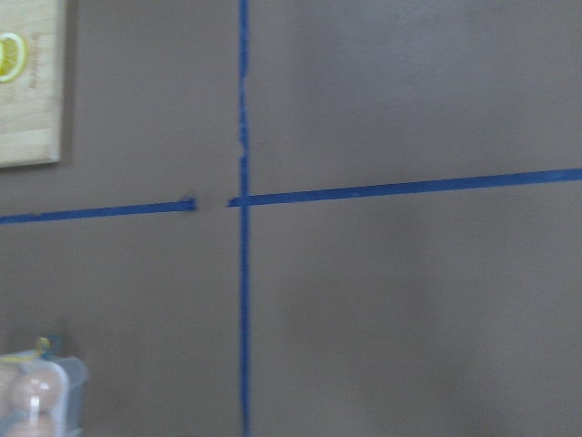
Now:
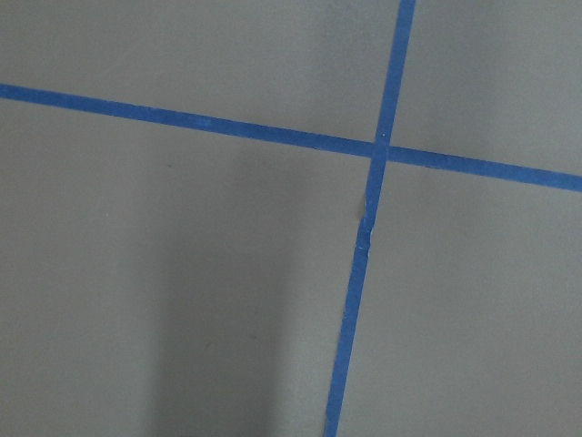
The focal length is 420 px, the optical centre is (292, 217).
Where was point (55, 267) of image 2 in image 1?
[457, 317]
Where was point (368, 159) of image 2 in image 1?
out of view
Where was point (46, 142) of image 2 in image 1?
[426, 220]
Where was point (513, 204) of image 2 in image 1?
out of view
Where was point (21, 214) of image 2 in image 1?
[418, 280]
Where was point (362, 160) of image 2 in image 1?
out of view
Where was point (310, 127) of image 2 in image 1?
out of view
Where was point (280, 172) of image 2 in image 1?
out of view
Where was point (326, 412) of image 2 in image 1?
out of view
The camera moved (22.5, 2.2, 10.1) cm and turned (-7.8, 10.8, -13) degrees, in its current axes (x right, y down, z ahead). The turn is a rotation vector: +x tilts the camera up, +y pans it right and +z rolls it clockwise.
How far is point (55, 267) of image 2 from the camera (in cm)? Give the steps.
In image 1: (457, 317)
Lens distortion: small
Without the rotation = (457, 317) rotated by (7.8, -10.8, 13) degrees = (350, 278)
Parallax in x = 350 - 55 = 295 px
Pixels from centre = 350 - 292 = 58 px
Depth = (focal length * move right - pixels from centre * move ahead) / parallax = (420 * 22.5 - 58 * 10.1) / 295 = (9450 - 585.8) / 295 = 8864.2 / 295 = 30.0 cm
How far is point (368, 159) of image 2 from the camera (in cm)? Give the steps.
In image 1: out of view, so can't triangulate
Estimated depth ≈ 28.3 cm
